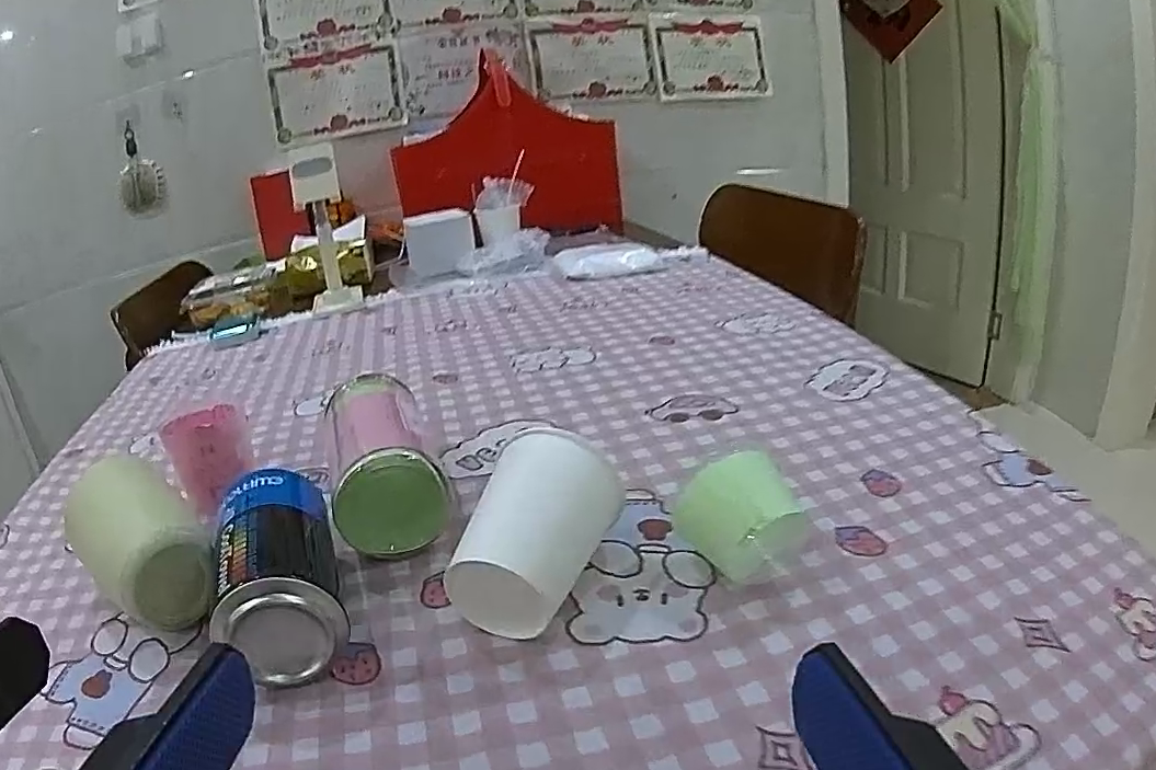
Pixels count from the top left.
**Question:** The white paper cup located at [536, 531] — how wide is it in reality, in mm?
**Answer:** 59

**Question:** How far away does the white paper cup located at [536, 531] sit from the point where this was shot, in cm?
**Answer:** 30.3

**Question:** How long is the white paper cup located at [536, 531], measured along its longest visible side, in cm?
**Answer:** 10.5

